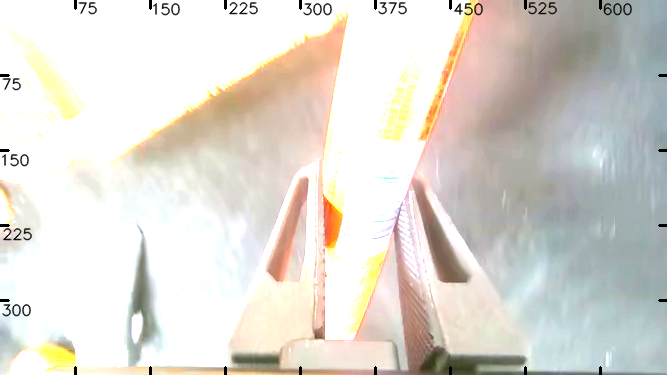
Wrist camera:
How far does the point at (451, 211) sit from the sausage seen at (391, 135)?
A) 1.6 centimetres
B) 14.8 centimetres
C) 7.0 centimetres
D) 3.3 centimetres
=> B)
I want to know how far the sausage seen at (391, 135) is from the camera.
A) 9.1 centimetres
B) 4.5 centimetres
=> A)
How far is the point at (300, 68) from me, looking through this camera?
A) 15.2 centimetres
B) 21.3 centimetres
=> B)
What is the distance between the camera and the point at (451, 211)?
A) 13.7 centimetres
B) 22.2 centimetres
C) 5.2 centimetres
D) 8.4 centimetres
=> B)
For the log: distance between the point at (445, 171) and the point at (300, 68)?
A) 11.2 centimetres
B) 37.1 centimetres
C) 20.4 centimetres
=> A)
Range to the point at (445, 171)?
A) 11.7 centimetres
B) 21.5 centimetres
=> B)
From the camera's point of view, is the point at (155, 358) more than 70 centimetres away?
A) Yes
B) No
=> B)
